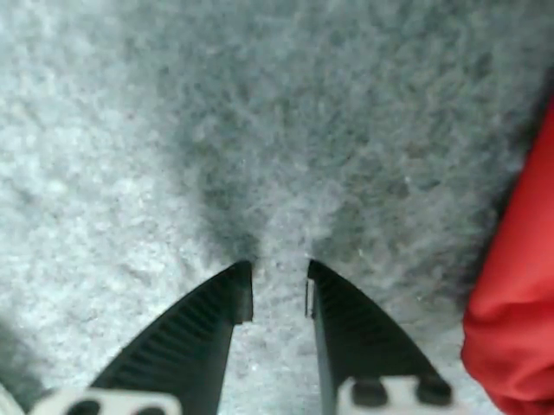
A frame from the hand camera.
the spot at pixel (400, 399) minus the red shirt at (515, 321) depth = -3 cm
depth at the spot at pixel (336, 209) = 10 cm
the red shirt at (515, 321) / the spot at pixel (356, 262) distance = 4 cm
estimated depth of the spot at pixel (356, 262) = 12 cm
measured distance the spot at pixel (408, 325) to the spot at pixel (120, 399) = 11 cm
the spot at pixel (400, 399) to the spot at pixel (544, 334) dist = 6 cm
